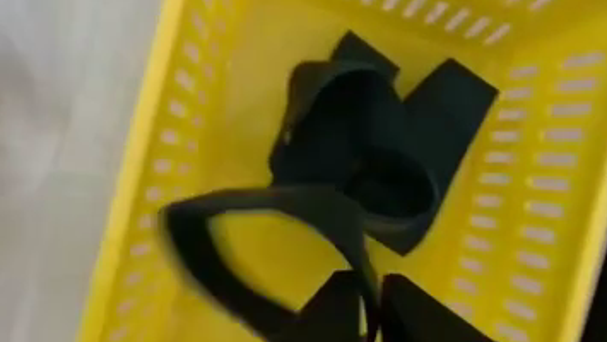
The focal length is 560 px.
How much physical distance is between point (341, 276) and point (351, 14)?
10.5 centimetres

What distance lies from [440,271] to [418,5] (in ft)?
0.278

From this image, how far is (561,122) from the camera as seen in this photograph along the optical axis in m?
0.148

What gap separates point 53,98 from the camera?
171 mm

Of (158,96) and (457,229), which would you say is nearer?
(158,96)

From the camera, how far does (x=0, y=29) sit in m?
0.167

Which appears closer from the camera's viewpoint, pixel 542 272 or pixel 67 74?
pixel 542 272

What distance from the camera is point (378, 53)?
0.176m

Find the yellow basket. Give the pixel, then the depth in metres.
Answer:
(188,89), 0.138 metres

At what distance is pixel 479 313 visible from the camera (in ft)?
0.536

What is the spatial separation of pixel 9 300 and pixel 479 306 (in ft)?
0.474

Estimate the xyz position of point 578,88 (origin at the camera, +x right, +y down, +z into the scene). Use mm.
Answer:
(73, -22, 145)

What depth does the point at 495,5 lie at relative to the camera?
15.7cm

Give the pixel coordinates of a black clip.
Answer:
(248, 219)

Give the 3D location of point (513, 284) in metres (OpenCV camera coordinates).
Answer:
(0.059, 0.032, 0.152)

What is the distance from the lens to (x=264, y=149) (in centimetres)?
17.9

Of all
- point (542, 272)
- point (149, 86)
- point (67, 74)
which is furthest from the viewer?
point (67, 74)

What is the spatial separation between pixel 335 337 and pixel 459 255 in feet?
0.375

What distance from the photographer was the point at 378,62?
174 millimetres
